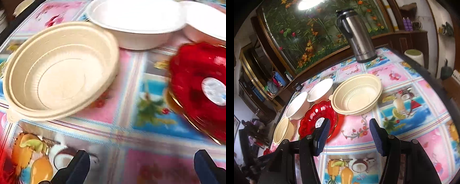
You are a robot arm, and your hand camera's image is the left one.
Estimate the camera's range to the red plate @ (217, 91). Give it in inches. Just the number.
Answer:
7.9
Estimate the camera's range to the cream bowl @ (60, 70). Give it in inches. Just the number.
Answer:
9.3
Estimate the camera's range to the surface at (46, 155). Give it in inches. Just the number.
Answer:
6.6
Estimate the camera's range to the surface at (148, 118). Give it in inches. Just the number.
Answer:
7.4
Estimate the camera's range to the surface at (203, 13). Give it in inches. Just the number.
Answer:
10.6
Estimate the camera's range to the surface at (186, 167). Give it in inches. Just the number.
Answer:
5.9
